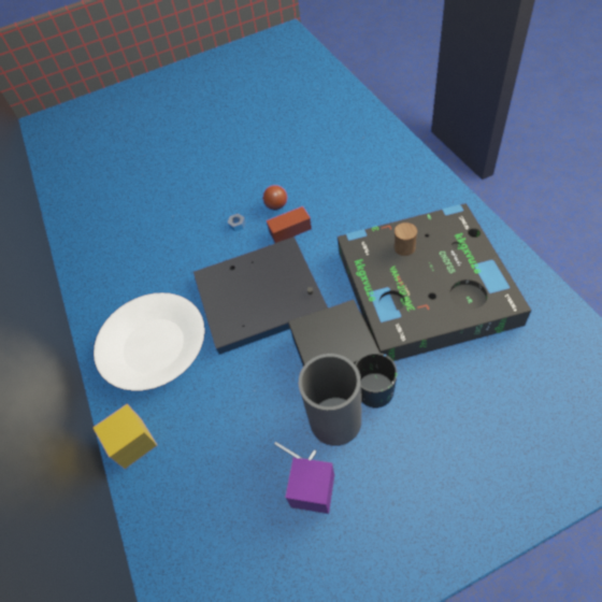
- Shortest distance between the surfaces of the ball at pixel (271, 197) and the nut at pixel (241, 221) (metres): 0.041 meters
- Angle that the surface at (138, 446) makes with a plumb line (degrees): 0 degrees
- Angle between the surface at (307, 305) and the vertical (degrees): 90 degrees
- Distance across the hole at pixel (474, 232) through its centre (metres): 0.019 meters
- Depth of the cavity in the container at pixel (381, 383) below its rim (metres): 0.053 meters
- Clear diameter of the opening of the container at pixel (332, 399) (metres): 0.063 meters
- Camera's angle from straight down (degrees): 36 degrees
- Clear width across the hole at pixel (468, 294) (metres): 0.050 meters
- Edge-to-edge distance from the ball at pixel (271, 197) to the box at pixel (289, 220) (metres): 0.028 meters
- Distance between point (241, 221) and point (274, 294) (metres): 0.172 meters
